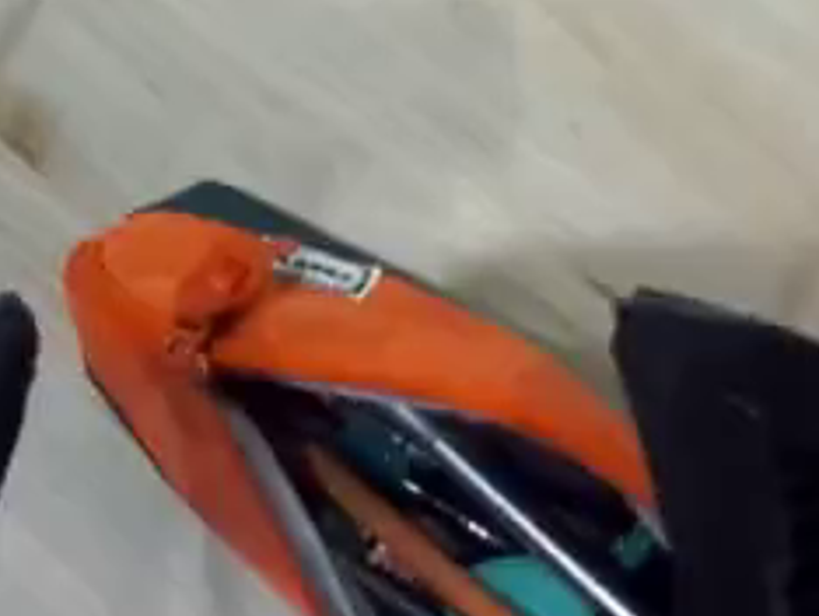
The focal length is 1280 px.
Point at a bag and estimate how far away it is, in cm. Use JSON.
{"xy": [397, 460], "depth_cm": 37.0}
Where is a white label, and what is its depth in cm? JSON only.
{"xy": [313, 267], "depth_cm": 37.1}
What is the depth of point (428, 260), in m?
0.409
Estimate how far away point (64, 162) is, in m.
0.427
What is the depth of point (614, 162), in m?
0.404
